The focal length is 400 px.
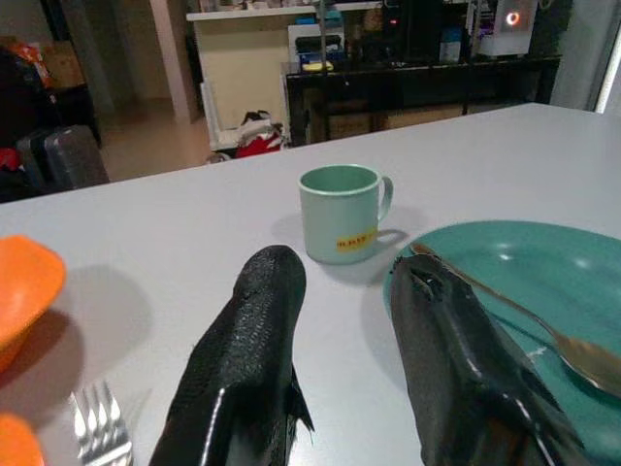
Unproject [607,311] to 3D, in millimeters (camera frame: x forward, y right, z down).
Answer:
(291, 214, 57)

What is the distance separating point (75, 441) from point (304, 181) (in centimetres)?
26.7

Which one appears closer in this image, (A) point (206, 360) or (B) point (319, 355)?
(A) point (206, 360)

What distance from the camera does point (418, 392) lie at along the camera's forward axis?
79 millimetres

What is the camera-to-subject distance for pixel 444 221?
438 mm

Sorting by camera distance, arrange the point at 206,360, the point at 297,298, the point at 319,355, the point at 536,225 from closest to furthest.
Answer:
the point at 206,360 → the point at 297,298 → the point at 319,355 → the point at 536,225

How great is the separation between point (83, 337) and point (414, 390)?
0.994 feet

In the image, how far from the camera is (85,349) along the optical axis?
0.960ft

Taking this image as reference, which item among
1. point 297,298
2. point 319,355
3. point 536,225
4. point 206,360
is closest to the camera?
point 206,360

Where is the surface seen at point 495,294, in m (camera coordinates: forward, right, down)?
(0.309, 0.140, 0.048)

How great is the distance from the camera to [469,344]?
63 millimetres

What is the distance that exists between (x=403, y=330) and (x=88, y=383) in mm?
256

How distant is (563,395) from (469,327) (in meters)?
0.218

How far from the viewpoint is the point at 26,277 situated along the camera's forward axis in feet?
1.013

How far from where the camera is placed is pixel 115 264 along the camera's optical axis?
0.398 m

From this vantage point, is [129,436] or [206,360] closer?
[206,360]

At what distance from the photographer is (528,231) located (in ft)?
1.179

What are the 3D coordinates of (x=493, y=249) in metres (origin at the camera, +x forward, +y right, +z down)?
(0.356, 0.159, 0.014)

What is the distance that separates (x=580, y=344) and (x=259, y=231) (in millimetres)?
307

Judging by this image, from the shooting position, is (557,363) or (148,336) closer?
(557,363)

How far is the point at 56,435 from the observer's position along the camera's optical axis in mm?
230

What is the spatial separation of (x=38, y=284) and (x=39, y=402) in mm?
90

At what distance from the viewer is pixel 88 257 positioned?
412mm
